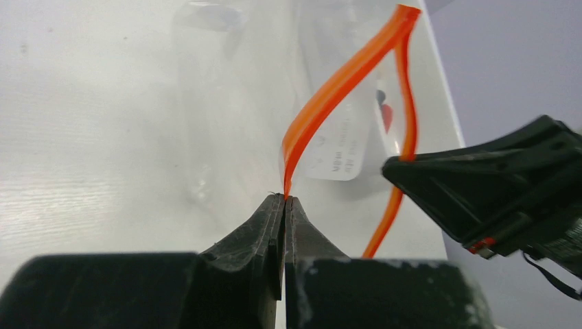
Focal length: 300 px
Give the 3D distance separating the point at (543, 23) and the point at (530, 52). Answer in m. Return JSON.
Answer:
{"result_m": 0.063}
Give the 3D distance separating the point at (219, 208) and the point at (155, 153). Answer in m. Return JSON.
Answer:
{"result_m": 0.110}
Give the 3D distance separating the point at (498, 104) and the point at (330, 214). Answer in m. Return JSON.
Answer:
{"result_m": 0.543}
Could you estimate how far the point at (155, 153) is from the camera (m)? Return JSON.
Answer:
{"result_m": 0.374}
